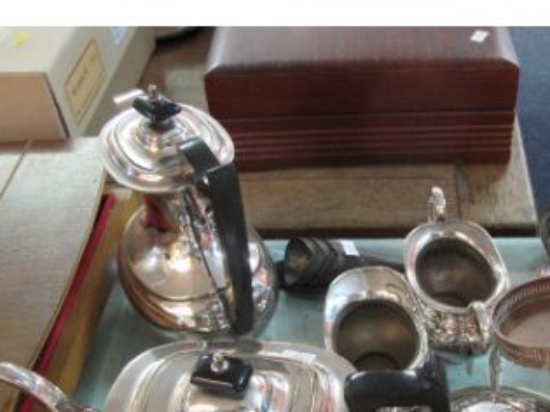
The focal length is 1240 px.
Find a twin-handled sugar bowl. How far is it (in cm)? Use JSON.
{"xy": [454, 280], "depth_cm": 102.5}
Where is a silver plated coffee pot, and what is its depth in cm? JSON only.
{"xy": [185, 220], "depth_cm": 94.7}
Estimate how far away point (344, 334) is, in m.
0.984
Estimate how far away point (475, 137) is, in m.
1.246
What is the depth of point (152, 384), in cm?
87.2
